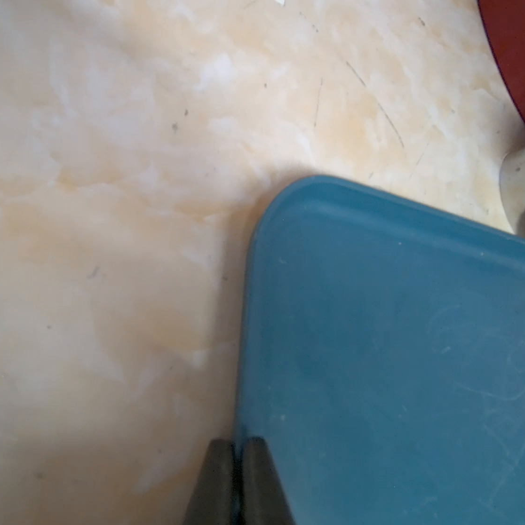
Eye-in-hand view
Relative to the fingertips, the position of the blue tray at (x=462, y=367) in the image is higher.
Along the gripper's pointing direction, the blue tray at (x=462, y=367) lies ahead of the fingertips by 1.7 inches.
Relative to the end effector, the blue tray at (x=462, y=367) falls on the right.
